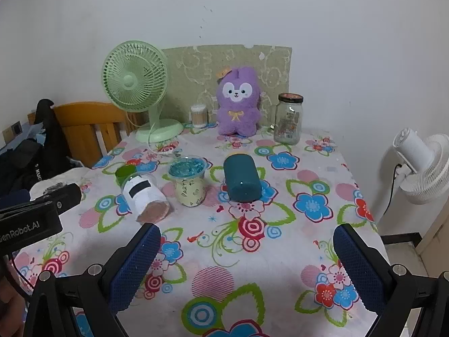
1. To put the purple plush toy where the white fan at 423,157 is, should it go right or left in the photo? Format: JSON
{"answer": "right"}
2. how far and which way, in camera directions (left/right, up/down, forward/back), is the green fan at 134,68 from the white fan at 423,157? Report lengths in metres. Count right and down and forward as positive. Format: JSON
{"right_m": -0.910, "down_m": -0.233, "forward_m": -0.063}
3. Answer up or down. In the frame, which way is the purple plush toy from the white fan at 423,157? Format: JSON
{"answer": "up"}
4. Given a maximum jaw aperture of 0.3 metres, is the purple plush toy narrow enough to be grasped between the jaws? Format: JSON
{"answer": true}
